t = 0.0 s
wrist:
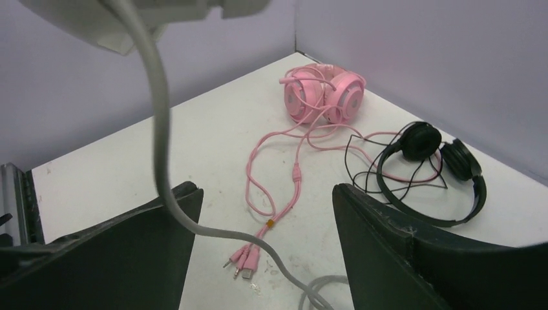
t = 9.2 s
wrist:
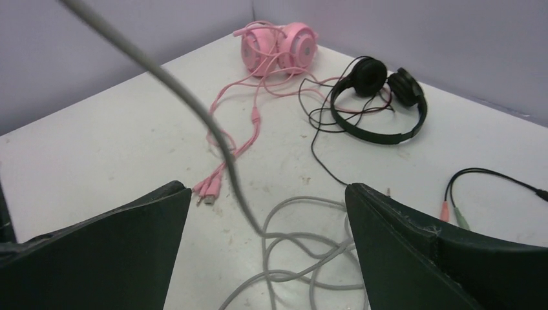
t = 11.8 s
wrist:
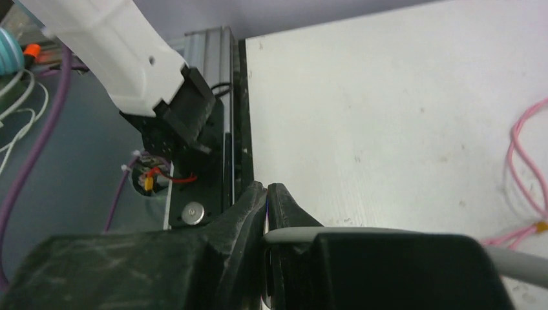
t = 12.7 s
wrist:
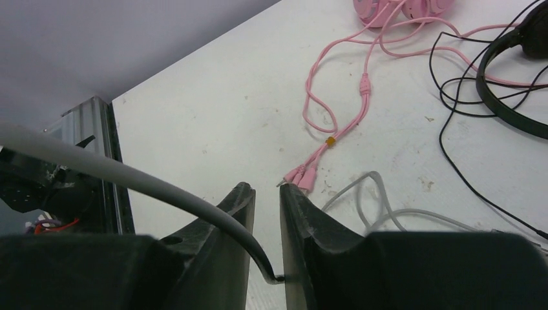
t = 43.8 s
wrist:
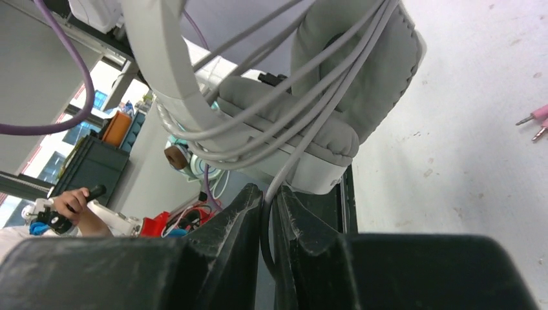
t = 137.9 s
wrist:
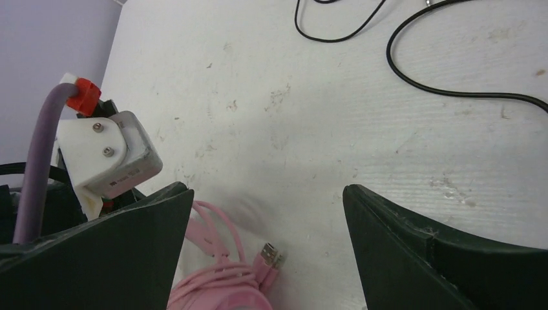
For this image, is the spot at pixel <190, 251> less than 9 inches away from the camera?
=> no
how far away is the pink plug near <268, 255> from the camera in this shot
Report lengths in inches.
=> about 9.6 inches
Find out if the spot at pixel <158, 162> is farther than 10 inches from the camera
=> no
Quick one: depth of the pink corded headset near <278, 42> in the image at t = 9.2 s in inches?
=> about 22.0 inches
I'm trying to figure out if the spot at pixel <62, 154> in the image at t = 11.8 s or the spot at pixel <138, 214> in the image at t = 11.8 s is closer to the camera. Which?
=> the spot at pixel <138, 214> in the image at t = 11.8 s
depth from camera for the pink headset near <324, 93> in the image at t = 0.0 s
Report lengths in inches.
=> about 21.1 inches
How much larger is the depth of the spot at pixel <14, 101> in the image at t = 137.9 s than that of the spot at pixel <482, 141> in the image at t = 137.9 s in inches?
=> about 16.6 inches
